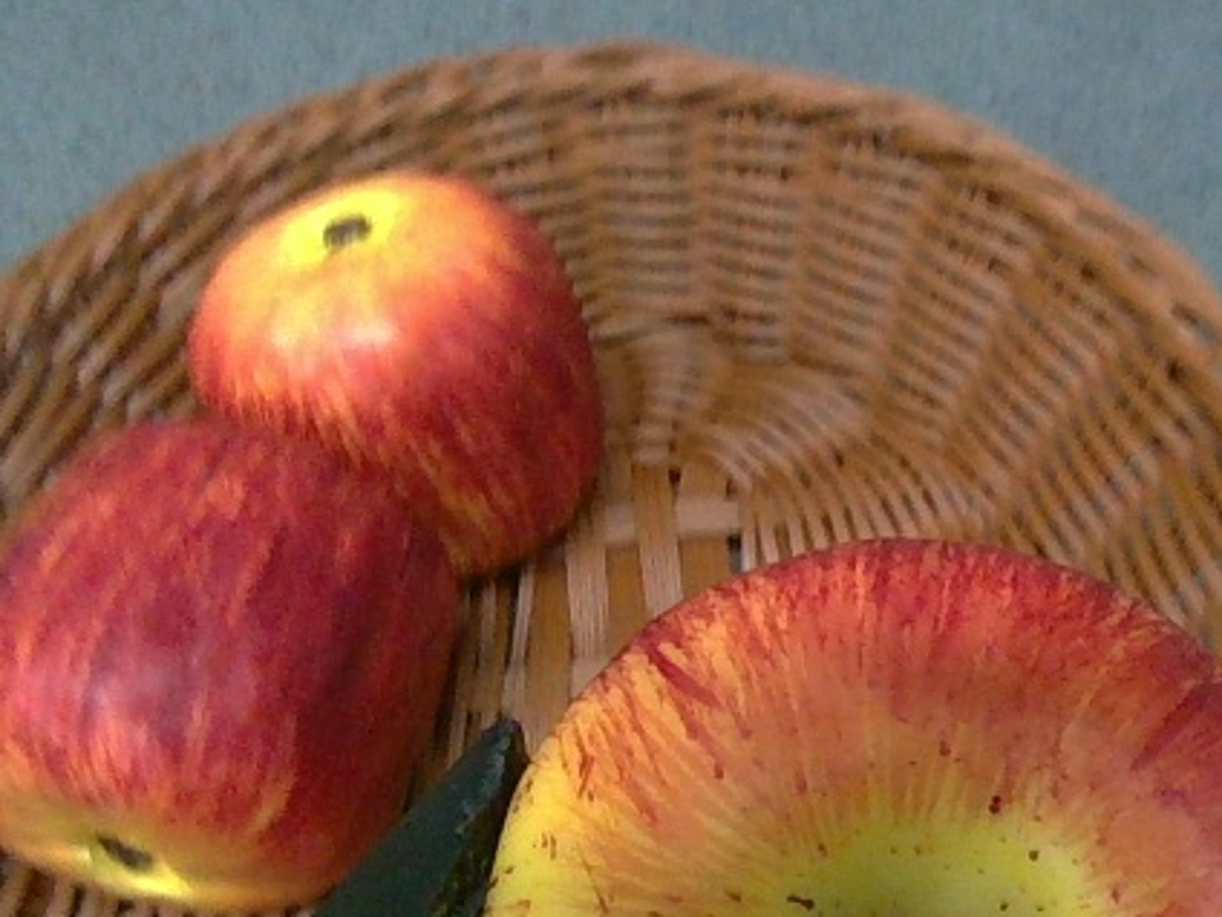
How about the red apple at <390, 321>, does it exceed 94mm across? No
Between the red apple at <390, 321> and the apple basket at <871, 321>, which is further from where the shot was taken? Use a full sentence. As for the apple basket at <871, 321> and the red apple at <390, 321>, the farther away is the apple basket.
